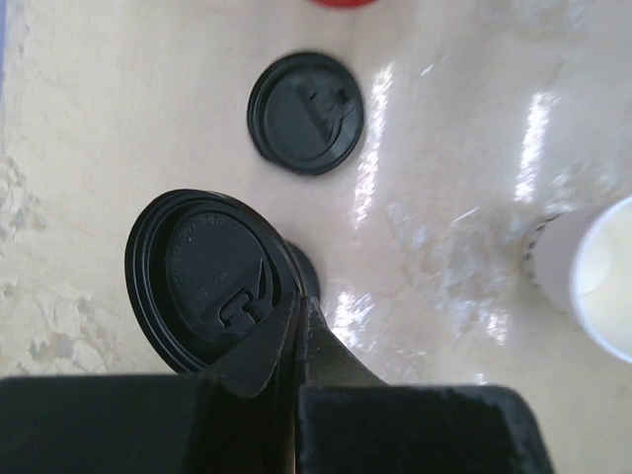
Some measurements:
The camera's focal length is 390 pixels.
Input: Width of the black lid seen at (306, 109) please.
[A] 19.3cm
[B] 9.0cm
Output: [B] 9.0cm
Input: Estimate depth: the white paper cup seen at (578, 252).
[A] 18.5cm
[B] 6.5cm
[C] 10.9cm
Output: [A] 18.5cm
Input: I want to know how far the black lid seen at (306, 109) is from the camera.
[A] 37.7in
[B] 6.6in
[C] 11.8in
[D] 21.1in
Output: [C] 11.8in
